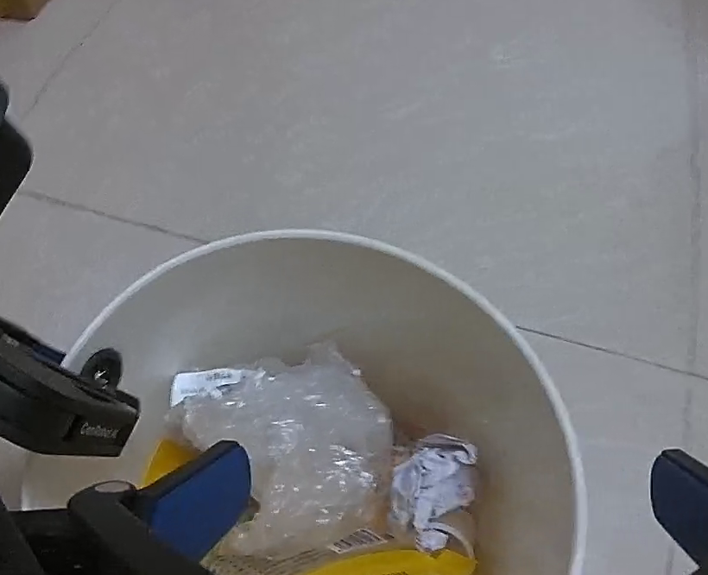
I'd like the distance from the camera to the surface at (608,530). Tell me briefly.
Looking through the camera, the surface at (608,530) is about 45.7 centimeters away.
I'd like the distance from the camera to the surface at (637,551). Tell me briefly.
Looking through the camera, the surface at (637,551) is about 44.8 centimeters away.
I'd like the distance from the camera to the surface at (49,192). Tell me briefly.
Looking through the camera, the surface at (49,192) is about 61.0 centimeters away.
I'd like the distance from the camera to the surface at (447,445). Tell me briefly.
Looking through the camera, the surface at (447,445) is about 30.9 centimeters away.
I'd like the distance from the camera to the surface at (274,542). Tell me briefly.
Looking through the camera, the surface at (274,542) is about 28.0 centimeters away.
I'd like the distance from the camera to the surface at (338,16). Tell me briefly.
Looking through the camera, the surface at (338,16) is about 71.9 centimeters away.
